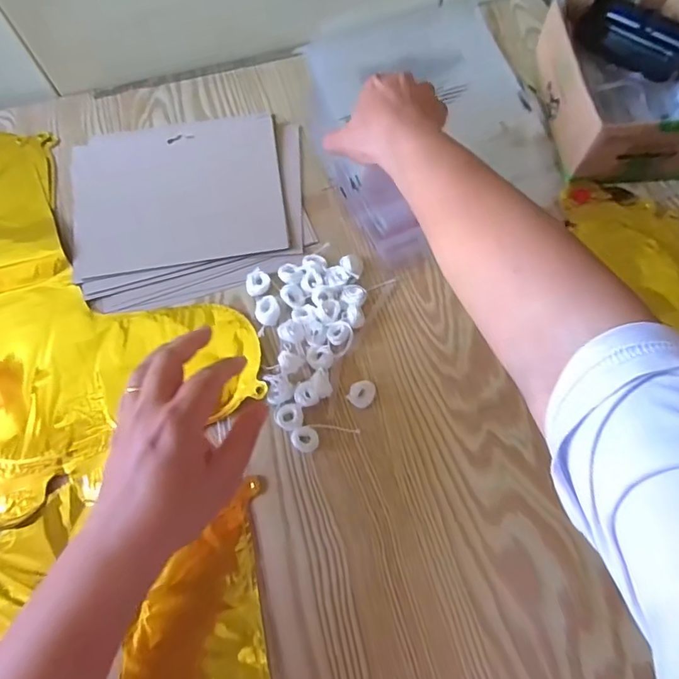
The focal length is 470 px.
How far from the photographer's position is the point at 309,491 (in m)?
0.359

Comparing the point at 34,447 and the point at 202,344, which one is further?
the point at 34,447

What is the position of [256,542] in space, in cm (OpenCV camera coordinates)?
(-6.1, 14.9, 34.5)

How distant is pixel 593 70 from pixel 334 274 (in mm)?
329

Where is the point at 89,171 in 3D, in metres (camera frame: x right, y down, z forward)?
(-0.260, -0.175, 0.488)

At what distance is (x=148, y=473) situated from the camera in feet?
0.844

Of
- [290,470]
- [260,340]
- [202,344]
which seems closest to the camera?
[202,344]

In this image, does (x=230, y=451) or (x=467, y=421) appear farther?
(x=467, y=421)

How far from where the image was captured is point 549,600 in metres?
0.323

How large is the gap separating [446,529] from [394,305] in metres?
0.187

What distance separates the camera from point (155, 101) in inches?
20.83

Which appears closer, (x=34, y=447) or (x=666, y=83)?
(x=34, y=447)

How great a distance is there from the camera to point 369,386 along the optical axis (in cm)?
38.0

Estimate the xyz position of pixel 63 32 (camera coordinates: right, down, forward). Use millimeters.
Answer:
(-313, -348, 532)

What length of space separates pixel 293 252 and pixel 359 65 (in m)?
0.260

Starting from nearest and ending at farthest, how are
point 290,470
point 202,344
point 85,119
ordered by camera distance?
point 202,344, point 290,470, point 85,119

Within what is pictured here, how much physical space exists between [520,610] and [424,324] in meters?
0.223

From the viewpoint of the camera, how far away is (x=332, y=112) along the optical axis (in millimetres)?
520

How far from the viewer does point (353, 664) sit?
0.314 m

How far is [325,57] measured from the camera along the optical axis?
539mm

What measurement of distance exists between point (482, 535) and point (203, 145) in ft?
1.489

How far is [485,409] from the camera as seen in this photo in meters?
0.376

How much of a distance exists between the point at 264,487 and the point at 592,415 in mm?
239
